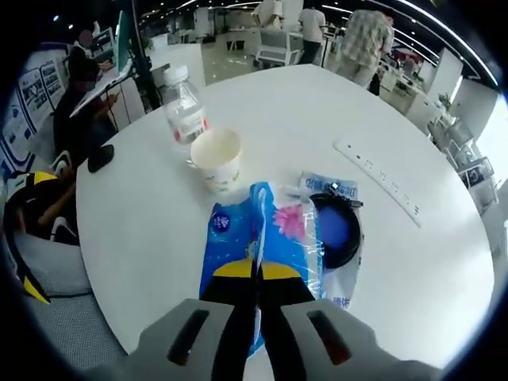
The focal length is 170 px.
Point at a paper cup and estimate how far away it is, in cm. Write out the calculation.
Pixel: (216, 150)
Endpoints: (192, 161), (239, 161)
Apparent size = 239 - 192 = 47 px
Physical size ≈ 5.8 cm
Depth = focal length · physical size / apparent size = 170 · 5.8 / 47 = 21.0 cm
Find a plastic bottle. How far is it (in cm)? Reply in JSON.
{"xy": [184, 110], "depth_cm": 19.2}
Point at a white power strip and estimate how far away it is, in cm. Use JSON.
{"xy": [373, 171], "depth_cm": 30.2}
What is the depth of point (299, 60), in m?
2.06
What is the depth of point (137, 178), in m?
0.27
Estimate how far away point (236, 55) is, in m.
3.24
